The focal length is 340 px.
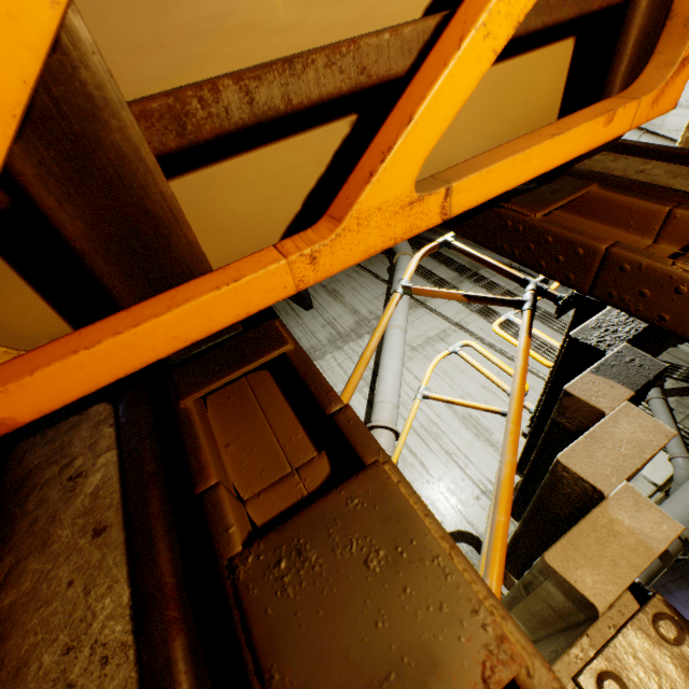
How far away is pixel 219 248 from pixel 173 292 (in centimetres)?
33

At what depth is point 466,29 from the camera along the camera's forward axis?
0.76 m

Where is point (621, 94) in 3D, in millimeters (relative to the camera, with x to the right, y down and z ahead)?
(995, -898, 1236)

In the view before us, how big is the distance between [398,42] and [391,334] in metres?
6.95

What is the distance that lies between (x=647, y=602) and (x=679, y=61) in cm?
189

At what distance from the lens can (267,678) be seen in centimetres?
66

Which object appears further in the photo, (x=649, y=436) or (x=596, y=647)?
(x=649, y=436)

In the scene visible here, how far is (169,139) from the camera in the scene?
2.34 ft

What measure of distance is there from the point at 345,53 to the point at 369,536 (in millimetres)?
1114

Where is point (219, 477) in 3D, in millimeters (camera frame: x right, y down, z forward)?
(-375, 397, 1029)

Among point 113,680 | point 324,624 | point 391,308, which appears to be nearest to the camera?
point 324,624

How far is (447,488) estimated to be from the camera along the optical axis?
6457mm

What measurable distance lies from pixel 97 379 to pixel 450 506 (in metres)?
6.64

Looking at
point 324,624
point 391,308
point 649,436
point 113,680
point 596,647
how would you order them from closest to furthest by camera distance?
point 324,624 < point 113,680 < point 596,647 < point 649,436 < point 391,308

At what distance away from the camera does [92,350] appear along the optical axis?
2.35 ft

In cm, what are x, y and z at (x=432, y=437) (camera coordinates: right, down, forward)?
(184, 195, 721)

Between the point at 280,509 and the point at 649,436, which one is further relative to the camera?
the point at 649,436

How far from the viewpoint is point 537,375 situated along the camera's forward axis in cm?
770

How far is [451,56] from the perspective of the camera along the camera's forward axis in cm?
77

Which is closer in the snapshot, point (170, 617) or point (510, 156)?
point (170, 617)

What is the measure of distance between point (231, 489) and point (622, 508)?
5.35 ft

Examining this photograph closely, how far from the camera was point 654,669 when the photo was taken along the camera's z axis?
3.72 feet

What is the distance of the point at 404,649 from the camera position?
66 centimetres
